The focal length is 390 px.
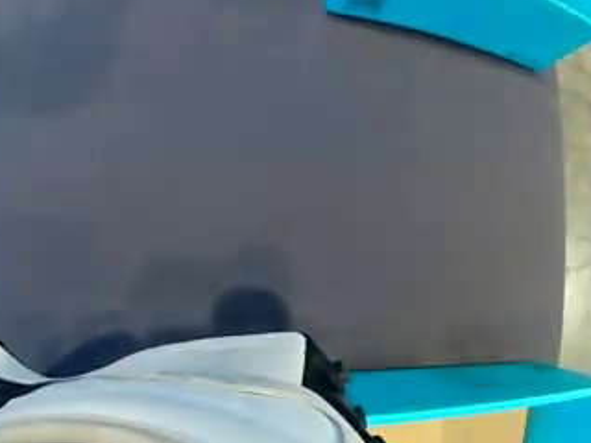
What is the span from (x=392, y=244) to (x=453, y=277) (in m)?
0.080

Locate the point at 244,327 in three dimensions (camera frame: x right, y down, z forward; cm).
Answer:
(-5.1, 10.0, 36.6)

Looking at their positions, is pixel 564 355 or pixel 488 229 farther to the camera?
pixel 564 355

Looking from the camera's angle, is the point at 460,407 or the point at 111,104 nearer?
the point at 460,407

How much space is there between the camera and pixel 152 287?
36.3 cm

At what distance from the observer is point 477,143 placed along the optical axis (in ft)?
1.384

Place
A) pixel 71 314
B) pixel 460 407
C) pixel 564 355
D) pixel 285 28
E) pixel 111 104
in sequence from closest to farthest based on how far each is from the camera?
pixel 460 407
pixel 71 314
pixel 111 104
pixel 285 28
pixel 564 355

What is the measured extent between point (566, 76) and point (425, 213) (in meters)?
1.628

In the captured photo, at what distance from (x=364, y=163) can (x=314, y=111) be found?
0.077 m

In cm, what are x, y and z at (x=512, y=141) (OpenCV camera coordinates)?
(26.0, -11.5, 42.9)

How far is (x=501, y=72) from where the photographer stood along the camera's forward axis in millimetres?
442

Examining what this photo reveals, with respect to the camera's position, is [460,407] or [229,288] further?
[229,288]

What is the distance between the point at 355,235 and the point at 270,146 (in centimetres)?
12.6

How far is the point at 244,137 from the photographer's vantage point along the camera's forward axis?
15.45 inches

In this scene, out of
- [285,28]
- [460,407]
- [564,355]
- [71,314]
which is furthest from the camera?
[564,355]

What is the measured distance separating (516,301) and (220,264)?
0.338 meters

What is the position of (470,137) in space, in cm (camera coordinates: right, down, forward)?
(19.7, -10.8, 42.1)

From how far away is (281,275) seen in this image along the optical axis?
1.237ft

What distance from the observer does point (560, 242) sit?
419 mm

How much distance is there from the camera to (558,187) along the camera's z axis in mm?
430

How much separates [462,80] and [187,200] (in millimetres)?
344

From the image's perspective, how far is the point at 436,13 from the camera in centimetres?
38.8

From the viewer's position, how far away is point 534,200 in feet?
1.384
